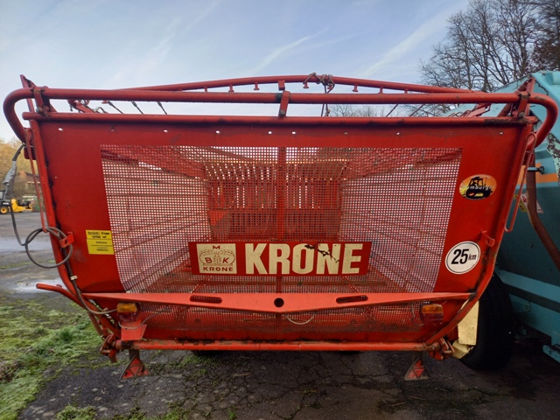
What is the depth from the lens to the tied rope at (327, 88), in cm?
220.0
